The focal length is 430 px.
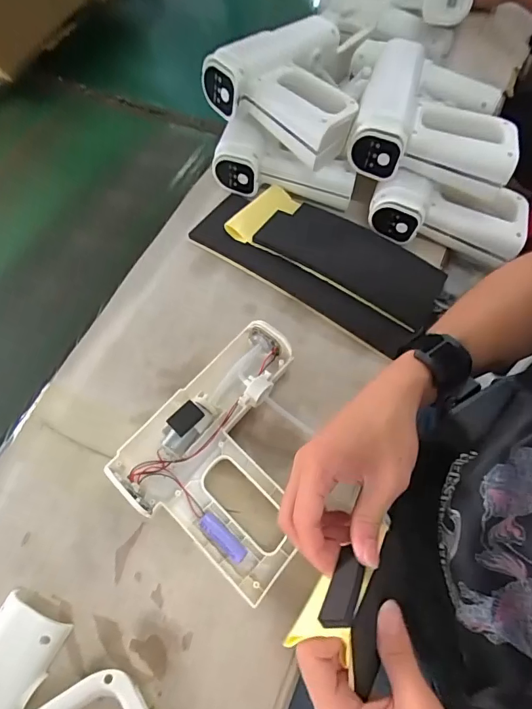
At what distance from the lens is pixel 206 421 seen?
41.3cm

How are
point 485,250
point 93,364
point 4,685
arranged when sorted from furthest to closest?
point 485,250, point 93,364, point 4,685

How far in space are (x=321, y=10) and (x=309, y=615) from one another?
0.857 meters

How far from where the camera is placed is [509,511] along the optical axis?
1.111 feet

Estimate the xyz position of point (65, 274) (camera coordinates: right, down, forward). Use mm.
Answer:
(-286, -111, 625)

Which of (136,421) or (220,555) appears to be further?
(136,421)

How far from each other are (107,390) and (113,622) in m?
0.217

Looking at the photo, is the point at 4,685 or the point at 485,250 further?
the point at 485,250

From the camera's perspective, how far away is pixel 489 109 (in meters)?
0.641

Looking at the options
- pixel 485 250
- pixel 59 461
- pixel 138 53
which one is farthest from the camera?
pixel 138 53

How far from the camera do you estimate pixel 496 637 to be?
34.5 centimetres

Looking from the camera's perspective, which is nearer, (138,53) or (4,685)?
(4,685)

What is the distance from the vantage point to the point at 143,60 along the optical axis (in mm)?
1009

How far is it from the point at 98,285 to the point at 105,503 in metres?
0.335

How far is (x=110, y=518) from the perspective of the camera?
399mm

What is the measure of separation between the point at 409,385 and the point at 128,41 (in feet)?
3.348

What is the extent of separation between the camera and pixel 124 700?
0.313 m

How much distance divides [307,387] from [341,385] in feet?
0.115

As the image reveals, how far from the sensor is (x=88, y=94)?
0.716m

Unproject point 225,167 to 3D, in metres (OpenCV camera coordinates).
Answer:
(-0.052, -0.233, 0.559)

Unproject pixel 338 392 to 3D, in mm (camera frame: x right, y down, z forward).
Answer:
(75, 40, 446)

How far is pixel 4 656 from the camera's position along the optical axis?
0.327m

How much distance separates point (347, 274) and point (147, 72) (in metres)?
0.846
